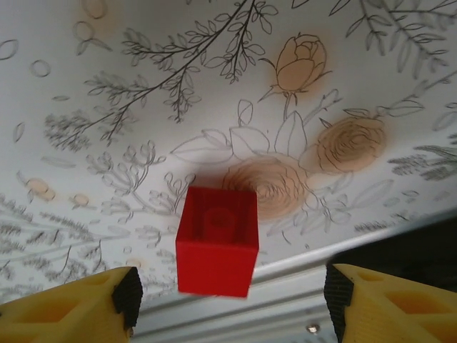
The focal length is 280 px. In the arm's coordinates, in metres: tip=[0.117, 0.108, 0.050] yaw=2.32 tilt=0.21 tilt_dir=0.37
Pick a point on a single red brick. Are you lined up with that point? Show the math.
Single red brick: at (218, 241)
Spot straight below the gripper: (237, 235)
Gap right in the image ≈ -0.008 m
Gap up in the image ≈ -0.001 m
Image right, in the arm's axes = (cos(yaw), sin(yaw)) = (cos(2.32), sin(2.32)) = (-0.681, 0.732)
Image up, in the arm's axes = (-sin(yaw), cos(yaw)) = (-0.732, -0.681)
Move = gap right · image right + gap up · image up = -0.008 · (-0.681, 0.732) + (-0.001) · (-0.732, -0.681) = (0.006, -0.005) m
Goal = tip + move = (0.117, 0.108) + (0.006, -0.005) = (0.123, 0.103) m
Distance to move = √(0.006² + (-0.005)²) = 0.008 m
Lined up (within 0.02 m)? 0.008 < 0.02, so yes
